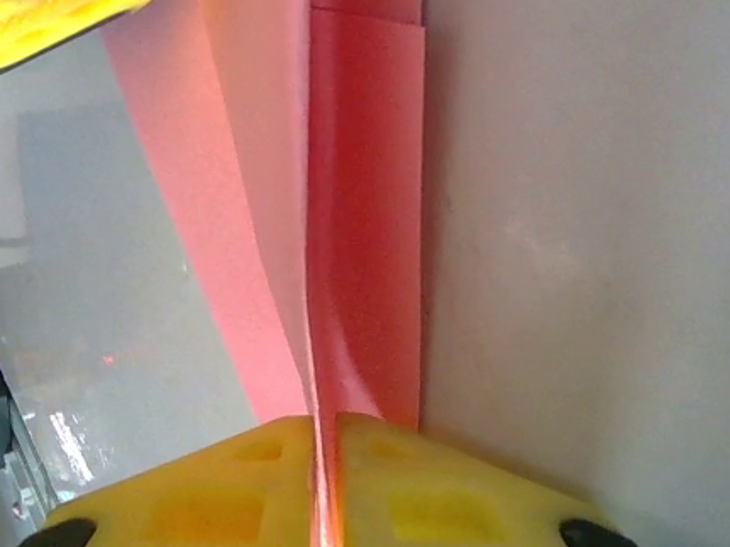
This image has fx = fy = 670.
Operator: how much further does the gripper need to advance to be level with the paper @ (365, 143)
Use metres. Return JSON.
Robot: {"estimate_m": 0.008}
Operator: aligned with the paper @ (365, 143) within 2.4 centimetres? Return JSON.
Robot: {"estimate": false}
